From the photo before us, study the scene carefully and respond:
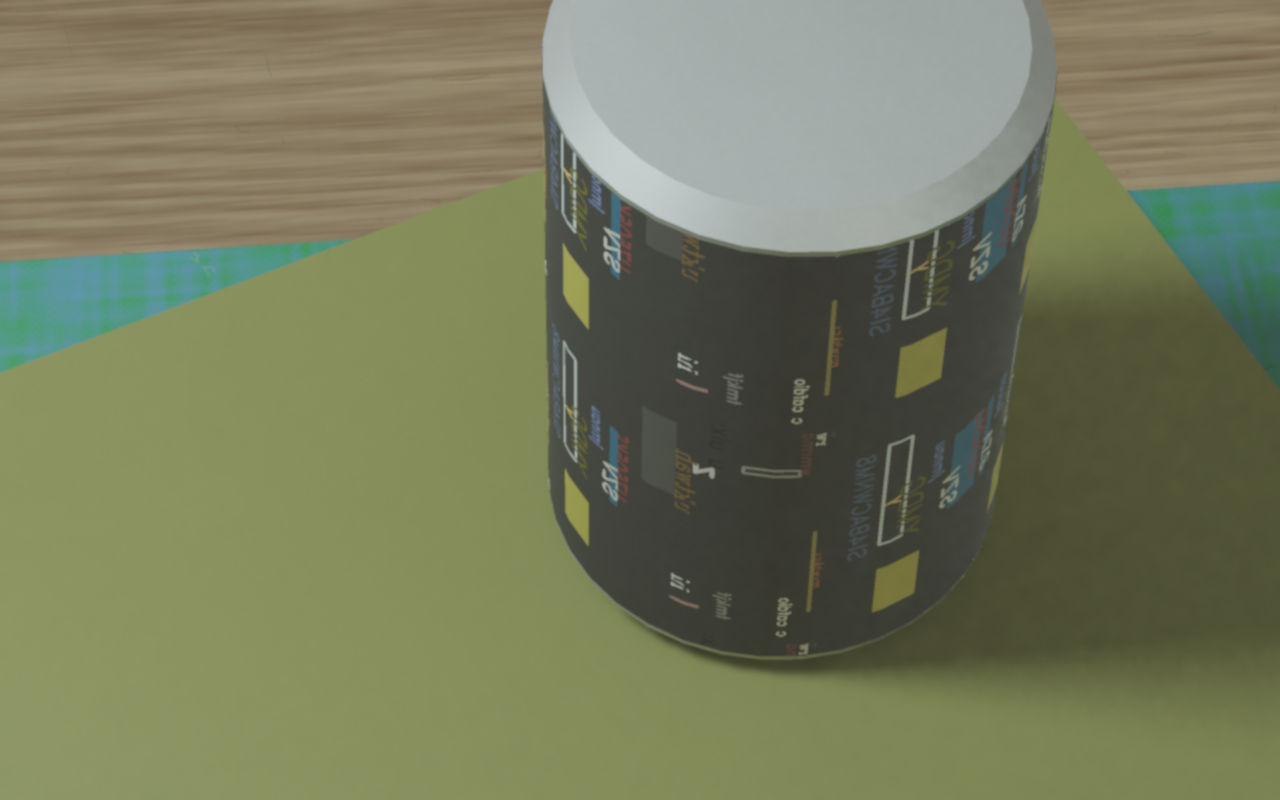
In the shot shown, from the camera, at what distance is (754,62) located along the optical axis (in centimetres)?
52.3

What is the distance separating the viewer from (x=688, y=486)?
1.825 feet

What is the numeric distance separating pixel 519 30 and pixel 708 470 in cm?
114.8

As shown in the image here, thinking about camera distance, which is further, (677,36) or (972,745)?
(972,745)

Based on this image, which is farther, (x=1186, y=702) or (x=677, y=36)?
(x=1186, y=702)

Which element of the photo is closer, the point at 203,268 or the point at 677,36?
the point at 677,36

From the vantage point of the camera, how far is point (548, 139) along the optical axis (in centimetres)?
53.2

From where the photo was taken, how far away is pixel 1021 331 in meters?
0.64

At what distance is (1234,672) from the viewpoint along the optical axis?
1.946ft

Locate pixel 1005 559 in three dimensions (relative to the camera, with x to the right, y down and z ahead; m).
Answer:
(0.060, 0.026, 0.606)

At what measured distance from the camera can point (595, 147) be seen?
0.52 meters

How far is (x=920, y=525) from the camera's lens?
0.57 metres

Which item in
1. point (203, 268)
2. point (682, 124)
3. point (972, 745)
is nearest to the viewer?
point (682, 124)

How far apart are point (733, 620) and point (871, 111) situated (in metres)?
0.10

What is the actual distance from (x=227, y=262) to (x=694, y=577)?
0.388 feet

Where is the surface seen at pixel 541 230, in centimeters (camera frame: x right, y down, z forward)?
(-1.7, -3.0, 64.7)

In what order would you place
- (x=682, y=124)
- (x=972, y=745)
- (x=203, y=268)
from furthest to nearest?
(x=203, y=268) → (x=972, y=745) → (x=682, y=124)

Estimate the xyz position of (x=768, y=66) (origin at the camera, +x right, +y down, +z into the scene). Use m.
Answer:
(0.018, -0.047, 0.523)

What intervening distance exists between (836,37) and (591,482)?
89mm

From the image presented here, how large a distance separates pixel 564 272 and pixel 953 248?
0.203ft

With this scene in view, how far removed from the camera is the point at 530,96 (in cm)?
166.0

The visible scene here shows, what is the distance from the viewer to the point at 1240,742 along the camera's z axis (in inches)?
23.03

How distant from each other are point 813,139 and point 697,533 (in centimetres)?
7.7
